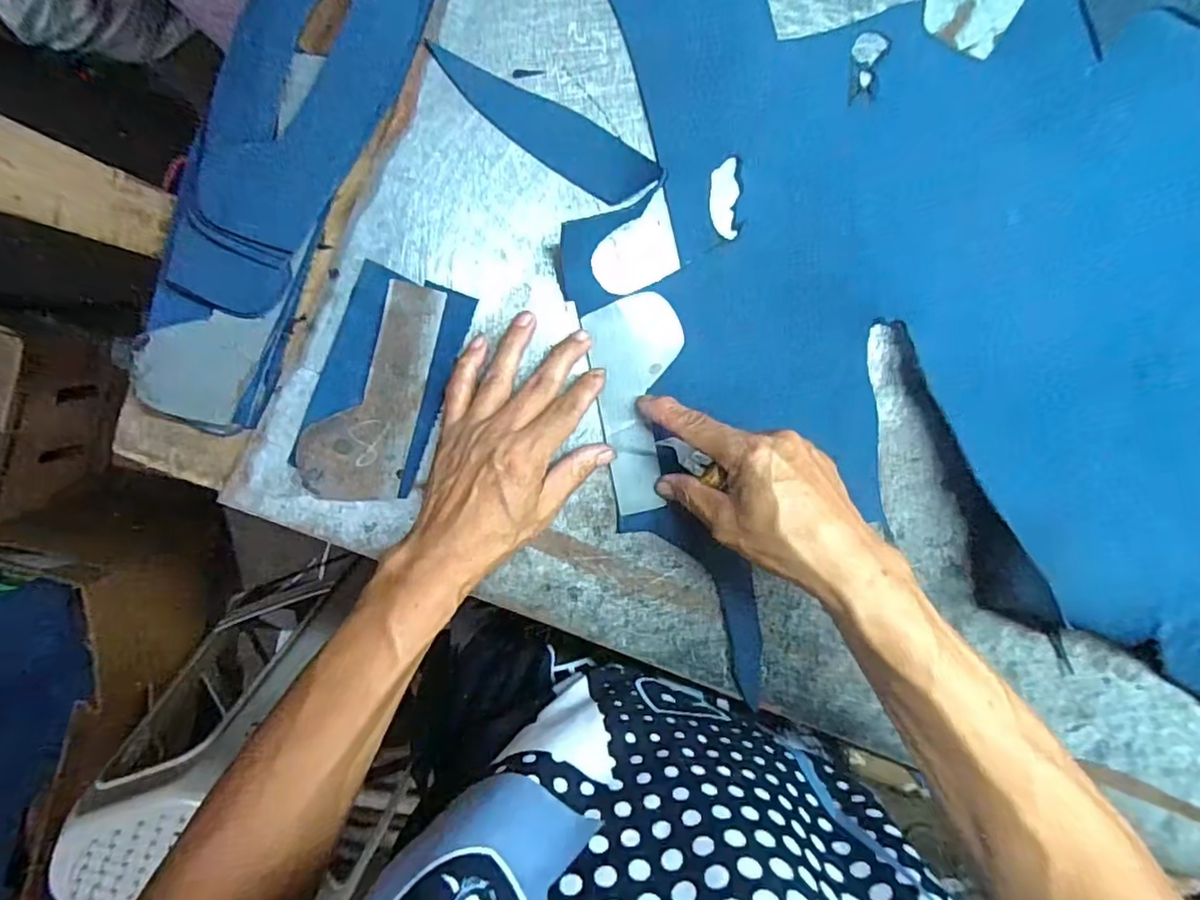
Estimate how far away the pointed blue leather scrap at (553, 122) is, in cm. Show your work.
Edge pixels: (427, 44), (651, 185)
Actual size ≈ 16.5 cm
Size in the image = √((651 - 427)² + (185 - 44)²) = 265 px
Focal length ≈ 600 px
Depth = focal length × actual size / size in the image = 600 × 16.5 / 265 = 37.4 cm
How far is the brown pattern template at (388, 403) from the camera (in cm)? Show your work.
Edge pixels: (398, 278), (338, 501)
Actual size ≈ 14.4 cm
Size in the image = √((398 - 338)² + (501 - 278)²) = 231 px
Depth = focal length × actual size / size in the image = 600 × 14.4 / 231 = 37.4 cm
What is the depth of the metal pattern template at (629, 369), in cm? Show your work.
Edge pixels: (623, 297), (663, 506)
Actual size ≈ 14.1 cm
Size in the image = √((663 - 623)² + (506 - 297)²) = 213 px
Depth = focal length × actual size / size in the image = 600 × 14.1 / 213 = 39.7 cm
